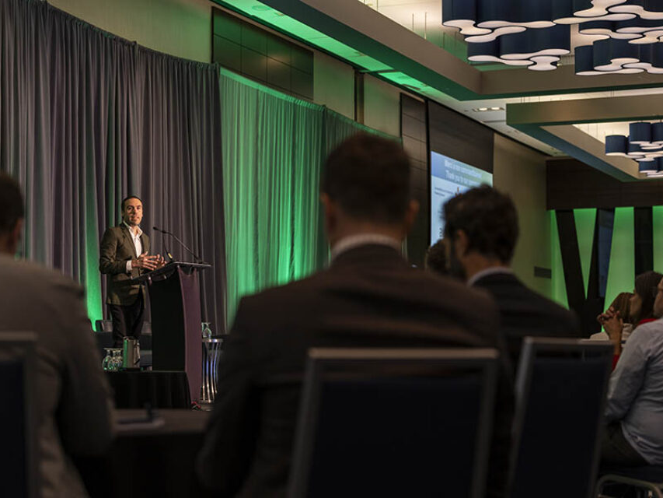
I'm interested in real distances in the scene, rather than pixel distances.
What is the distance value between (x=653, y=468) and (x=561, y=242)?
19031 mm

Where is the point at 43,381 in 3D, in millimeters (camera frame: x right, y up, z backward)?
(-500, -230, -1755)

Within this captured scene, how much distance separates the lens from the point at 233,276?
1069 centimetres

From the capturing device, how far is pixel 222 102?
10455mm

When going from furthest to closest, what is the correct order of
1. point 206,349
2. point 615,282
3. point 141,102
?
point 615,282
point 141,102
point 206,349

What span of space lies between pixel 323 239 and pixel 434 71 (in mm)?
2626

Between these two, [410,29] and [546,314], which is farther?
[410,29]

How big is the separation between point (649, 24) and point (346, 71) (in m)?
5.99

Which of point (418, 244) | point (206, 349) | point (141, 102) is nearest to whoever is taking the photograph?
point (206, 349)

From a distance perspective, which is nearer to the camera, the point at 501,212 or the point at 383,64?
the point at 501,212

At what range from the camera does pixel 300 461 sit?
1.50m

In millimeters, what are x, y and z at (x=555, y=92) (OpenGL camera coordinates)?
(2662, 1862, -12037)

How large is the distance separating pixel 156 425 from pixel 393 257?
775mm

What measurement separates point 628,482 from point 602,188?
61.4 ft

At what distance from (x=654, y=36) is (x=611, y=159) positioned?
1005 centimetres

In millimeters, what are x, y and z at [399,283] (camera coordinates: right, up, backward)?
(108, -55, -1601)

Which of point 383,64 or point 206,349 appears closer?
point 206,349

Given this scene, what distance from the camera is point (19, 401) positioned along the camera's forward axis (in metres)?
1.57

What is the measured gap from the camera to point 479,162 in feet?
56.3

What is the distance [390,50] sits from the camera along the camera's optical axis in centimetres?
1034

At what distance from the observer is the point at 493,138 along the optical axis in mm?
18218

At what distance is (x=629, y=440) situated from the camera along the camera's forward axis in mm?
3392

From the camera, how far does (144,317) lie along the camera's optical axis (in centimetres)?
912
